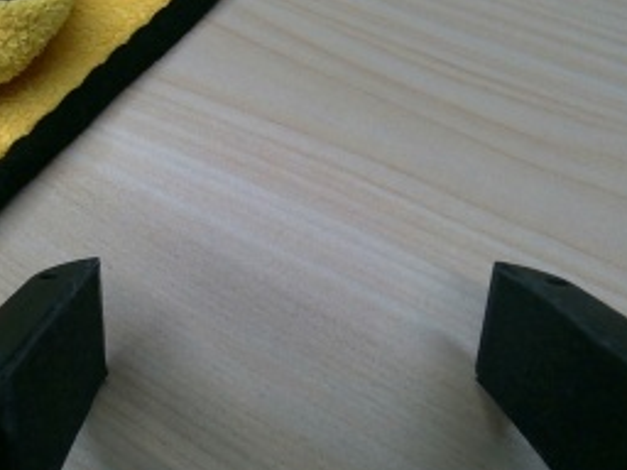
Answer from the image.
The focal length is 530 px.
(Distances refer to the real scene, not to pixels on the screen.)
<question>Tell me the distance between the spot at (344,314) and the spot at (270,336). Reply in plain English.</question>
<answer>Just about 0.6 inches.</answer>
<question>Tell me the distance between the spot at (101,206) and the spot at (422,412). Reply in plain English.</question>
<answer>Just about 3.2 inches.</answer>
<question>Tell me the distance between the spot at (314,265) and the spot at (415,294). Reply in plain English.</question>
<answer>Just about 0.9 inches.</answer>
<question>At what distance from the camera does the spot at (297,204) appear? Reply in plain English.</question>
<answer>It's roughly 4.9 inches from the lens.</answer>
